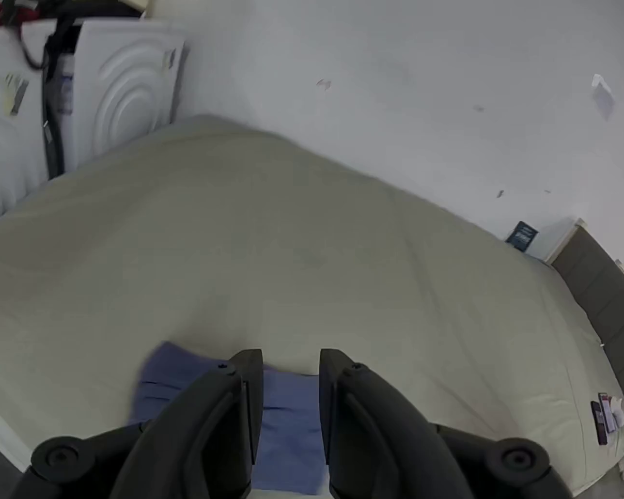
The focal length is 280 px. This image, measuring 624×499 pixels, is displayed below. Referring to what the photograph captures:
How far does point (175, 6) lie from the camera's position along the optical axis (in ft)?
2.583

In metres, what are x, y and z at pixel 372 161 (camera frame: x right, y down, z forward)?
(0.270, -0.381, 1.148)

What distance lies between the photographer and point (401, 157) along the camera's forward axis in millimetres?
1118

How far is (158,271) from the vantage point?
38.7 centimetres

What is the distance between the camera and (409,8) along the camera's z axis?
29.23 inches

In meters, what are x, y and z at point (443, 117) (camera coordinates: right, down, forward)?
(0.559, -0.541, 0.989)

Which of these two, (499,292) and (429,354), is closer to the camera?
(429,354)

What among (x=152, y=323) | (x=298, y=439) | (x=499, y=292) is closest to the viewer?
(x=298, y=439)

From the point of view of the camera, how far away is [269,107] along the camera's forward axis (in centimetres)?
105.9

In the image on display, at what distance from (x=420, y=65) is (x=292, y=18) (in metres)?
0.543

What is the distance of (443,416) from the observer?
375 millimetres

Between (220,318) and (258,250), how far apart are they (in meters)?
0.167

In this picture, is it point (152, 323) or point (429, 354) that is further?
point (429, 354)

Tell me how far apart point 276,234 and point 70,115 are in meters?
0.647

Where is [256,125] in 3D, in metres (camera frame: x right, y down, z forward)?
(-0.240, -0.546, 1.111)

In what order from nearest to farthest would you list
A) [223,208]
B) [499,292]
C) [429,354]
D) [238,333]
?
1. [238,333]
2. [429,354]
3. [223,208]
4. [499,292]

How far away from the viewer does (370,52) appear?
0.877m

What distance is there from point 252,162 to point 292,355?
58.7cm

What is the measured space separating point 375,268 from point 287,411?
1.229 feet

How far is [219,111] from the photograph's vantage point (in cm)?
108.6

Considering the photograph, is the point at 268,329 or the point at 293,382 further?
the point at 268,329

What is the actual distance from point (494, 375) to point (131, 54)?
128.5 centimetres

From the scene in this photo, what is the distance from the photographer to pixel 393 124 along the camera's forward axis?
1041 mm
